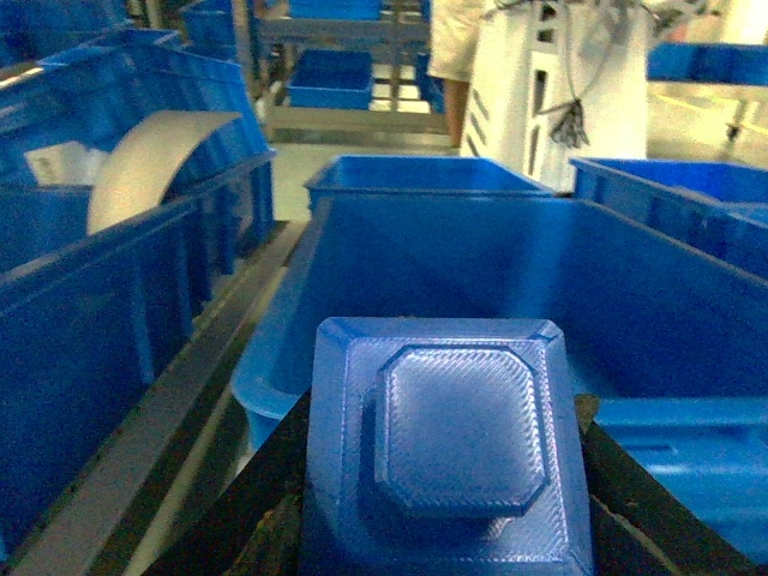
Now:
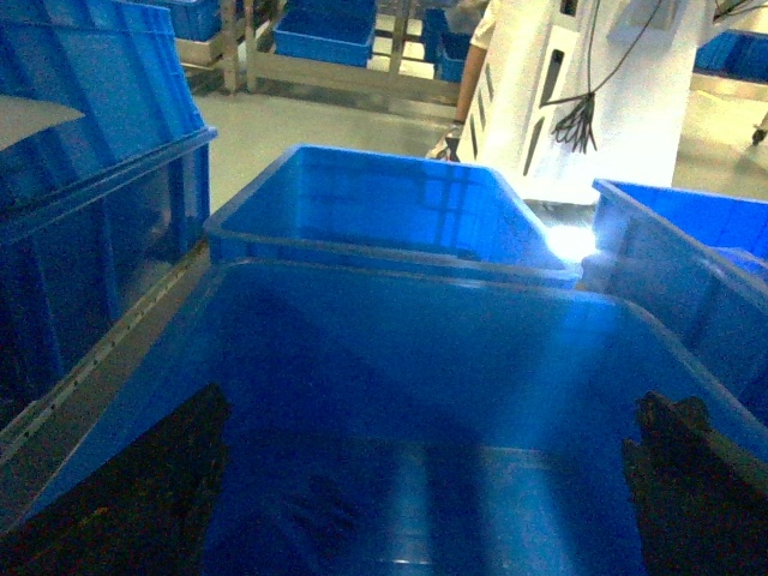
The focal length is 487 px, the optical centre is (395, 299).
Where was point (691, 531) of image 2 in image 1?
on the gripper
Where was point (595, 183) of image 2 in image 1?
[572, 160]
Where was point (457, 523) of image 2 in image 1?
hidden
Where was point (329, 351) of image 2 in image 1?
[394, 254]
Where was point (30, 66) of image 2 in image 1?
[187, 100]
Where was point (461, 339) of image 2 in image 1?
[479, 237]
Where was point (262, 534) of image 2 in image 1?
hidden
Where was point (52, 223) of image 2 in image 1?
[206, 195]
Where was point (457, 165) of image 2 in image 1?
[462, 157]
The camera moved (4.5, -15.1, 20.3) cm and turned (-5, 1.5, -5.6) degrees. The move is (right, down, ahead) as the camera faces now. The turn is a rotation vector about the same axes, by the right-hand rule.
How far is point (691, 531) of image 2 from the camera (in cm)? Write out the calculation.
Match in image 1: it moves with the camera, so can't triangulate
Depth: about 8.3 cm
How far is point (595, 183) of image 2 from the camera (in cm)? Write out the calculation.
Match in image 1: (572, 160)
Lens distortion: small
Without the rotation = (572, 160) rotated by (5, -1.5, 5.6) degrees = (577, 132)
Parallax in y = 132 - 183 = -51 px
Pixels from centre = 132 - 299 = -167 px
Depth = (focal length * move down - pixels from centre * move ahead) / parallax = (487 * (-15.1) - (-167) * 20.3) / (-51) = (-7353.7 - (-3390.1)) / (-51) = -3963.6 / (-51) = 77.7 cm
